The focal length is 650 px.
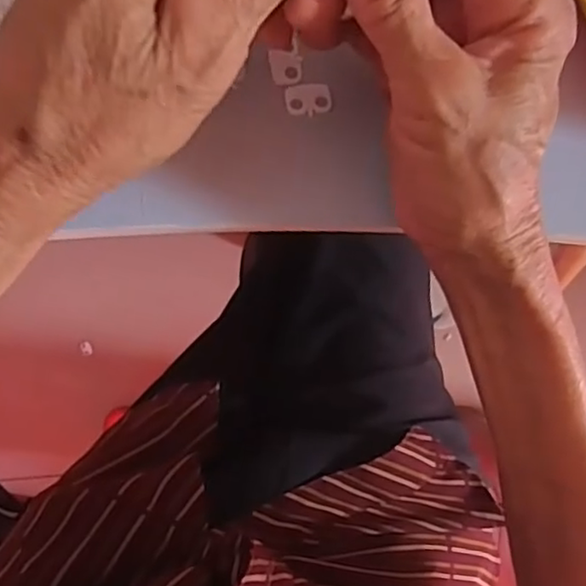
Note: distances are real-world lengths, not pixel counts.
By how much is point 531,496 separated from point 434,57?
0.178m

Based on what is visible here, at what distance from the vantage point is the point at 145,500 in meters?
0.352

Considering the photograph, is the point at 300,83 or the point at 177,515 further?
the point at 177,515

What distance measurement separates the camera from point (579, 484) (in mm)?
249

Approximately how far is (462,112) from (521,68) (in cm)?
2.6

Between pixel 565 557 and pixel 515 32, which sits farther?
pixel 565 557

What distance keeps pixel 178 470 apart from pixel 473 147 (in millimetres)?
241

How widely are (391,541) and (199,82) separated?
29.4cm

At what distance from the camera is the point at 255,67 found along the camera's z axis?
10.72 inches

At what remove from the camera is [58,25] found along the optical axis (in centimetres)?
18.0

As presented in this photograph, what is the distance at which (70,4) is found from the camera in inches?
7.05

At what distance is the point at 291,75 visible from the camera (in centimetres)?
27.5

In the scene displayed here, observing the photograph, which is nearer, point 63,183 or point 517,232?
point 63,183

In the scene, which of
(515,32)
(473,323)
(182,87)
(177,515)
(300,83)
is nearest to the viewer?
(182,87)

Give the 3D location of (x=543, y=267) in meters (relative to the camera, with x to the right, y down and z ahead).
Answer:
(0.089, -0.008, 0.229)

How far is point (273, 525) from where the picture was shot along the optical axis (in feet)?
1.251

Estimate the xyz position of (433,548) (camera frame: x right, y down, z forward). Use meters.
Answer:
(0.090, 0.162, 0.391)

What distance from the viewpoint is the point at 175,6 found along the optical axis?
184 millimetres

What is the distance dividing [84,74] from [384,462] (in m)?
0.273

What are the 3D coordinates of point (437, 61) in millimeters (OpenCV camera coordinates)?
(44, -67, 203)

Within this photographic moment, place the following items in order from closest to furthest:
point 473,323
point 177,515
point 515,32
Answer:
1. point 515,32
2. point 473,323
3. point 177,515

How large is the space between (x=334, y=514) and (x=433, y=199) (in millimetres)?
234

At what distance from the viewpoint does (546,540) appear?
0.262m
